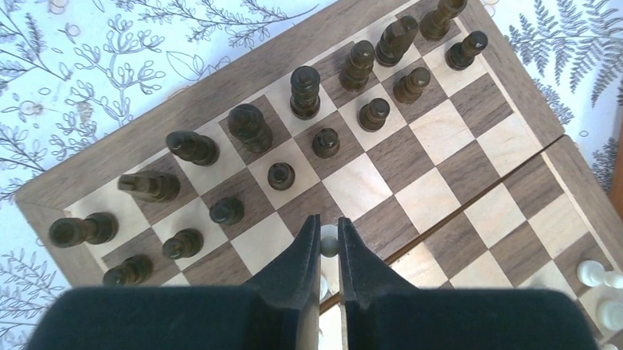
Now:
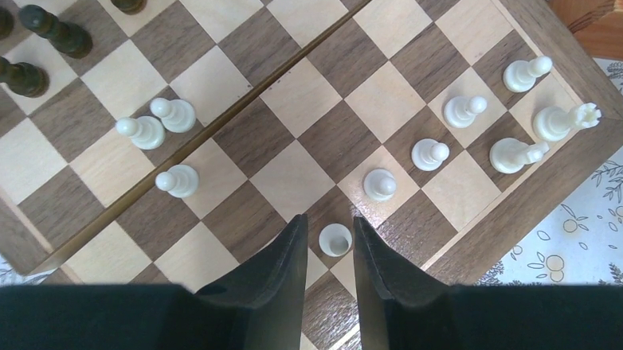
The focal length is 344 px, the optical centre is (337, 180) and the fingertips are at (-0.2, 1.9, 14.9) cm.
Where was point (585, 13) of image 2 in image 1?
out of view
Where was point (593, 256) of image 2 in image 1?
out of view
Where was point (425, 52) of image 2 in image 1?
[518, 245]
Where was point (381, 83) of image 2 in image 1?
[480, 268]
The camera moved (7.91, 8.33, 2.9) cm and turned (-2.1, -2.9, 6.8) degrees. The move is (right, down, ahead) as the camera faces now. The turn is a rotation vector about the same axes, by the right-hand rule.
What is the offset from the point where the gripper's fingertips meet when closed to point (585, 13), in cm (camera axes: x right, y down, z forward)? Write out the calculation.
Same point in image 1: out of view, so can't triangulate
Estimated depth ~ 17.2 cm
Right of the camera ~ 12.6 cm
Down from the camera ~ -8.5 cm
Offset = (right, down, depth) - fingertips = (12.6, -8.5, 17.2) - (-0.2, 1.9, 14.9) = (12.8, -10.4, 2.3) cm
Between the fingers? no
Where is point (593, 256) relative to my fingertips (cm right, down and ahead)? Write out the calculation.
Same point in image 1: out of view, so can't triangulate
Estimated depth ~ 20.3 cm
Right of the camera ~ 15.4 cm
Down from the camera ~ 4.5 cm
Offset = (right, down, depth) - fingertips = (15.4, 4.5, 20.3) - (-0.2, 1.9, 14.9) = (15.6, 2.6, 5.4) cm
Between the fingers? no
